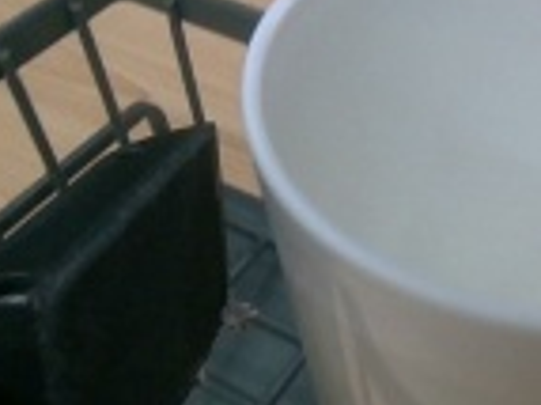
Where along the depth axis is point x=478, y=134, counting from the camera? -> ~13 cm
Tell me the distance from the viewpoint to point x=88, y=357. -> ~7 cm
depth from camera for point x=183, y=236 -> ~9 cm
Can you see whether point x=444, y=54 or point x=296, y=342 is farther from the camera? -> Point x=296, y=342
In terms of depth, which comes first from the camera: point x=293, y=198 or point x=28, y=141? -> Point x=293, y=198
